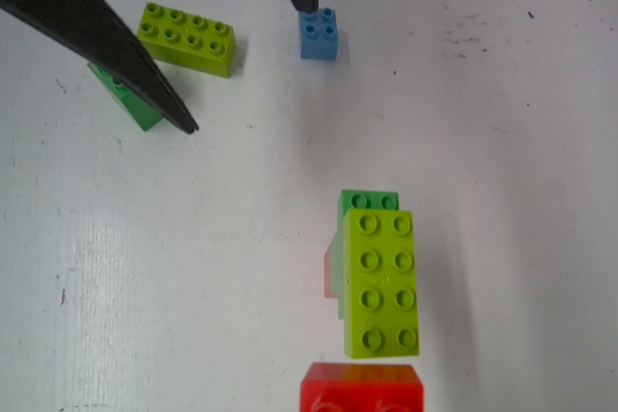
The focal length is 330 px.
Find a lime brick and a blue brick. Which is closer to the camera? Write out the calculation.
Lime brick: at (379, 291), depth ≈ 15.4 cm
Blue brick: at (316, 26), depth ≈ 28.2 cm
Depths: 15.4 < 28.2
Answer: lime brick
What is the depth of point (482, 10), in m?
0.351
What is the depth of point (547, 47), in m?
0.361
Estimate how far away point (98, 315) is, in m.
0.227
